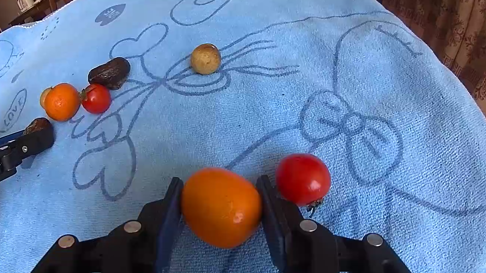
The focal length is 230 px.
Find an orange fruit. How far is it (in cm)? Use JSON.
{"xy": [220, 204], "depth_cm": 9.3}
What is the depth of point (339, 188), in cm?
11.1
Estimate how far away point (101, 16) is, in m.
0.346
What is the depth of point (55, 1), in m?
1.487
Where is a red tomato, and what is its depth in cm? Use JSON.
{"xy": [303, 178], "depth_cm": 10.2}
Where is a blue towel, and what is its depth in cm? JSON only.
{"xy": [321, 71], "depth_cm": 16.6}
